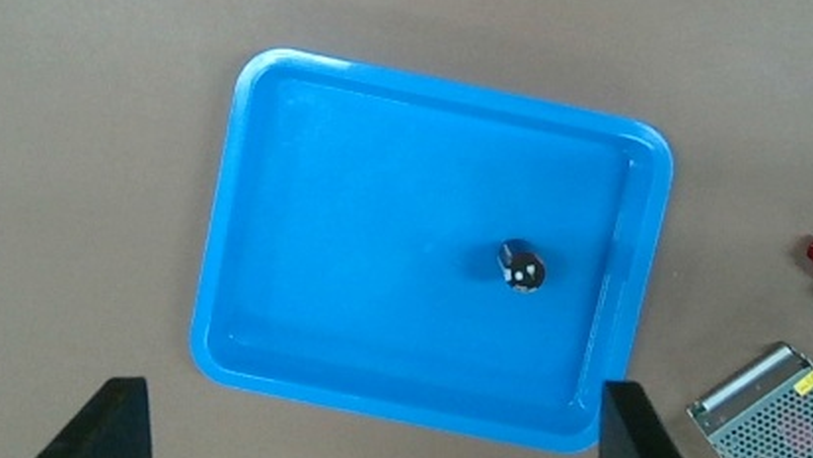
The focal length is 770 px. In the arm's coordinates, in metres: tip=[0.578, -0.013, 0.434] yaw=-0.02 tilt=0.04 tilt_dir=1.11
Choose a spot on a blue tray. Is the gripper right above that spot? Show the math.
Blue tray: pixel (373, 186)
Spot straight below the gripper: (401, 185)
Error right in the picture ≈ -0.021 m
Error up in the picture ≈ 0.000 m
Picture right, in the arm's axes = (cos(yaw), sin(yaw)) = (cos(-0.02), sin(-0.02)) = (1.000, -0.020)
Picture up, in the arm's axes = (-sin(yaw), cos(yaw)) = (0.020, 1.000)
Move = error right · picture right + error up · picture up = -0.021 · (1.000, -0.020) + 0.000 · (0.020, 1.000) = (-0.021, 0.000) m
New position = tip + move = (0.578, -0.013) + (-0.021, 0.000) = (0.557, -0.013) m
Length of the move = √((-0.021)² + 0.000²) = 0.021 m
Lined up (within 0.02 m)? 0.021 ≥ 0.02, so no
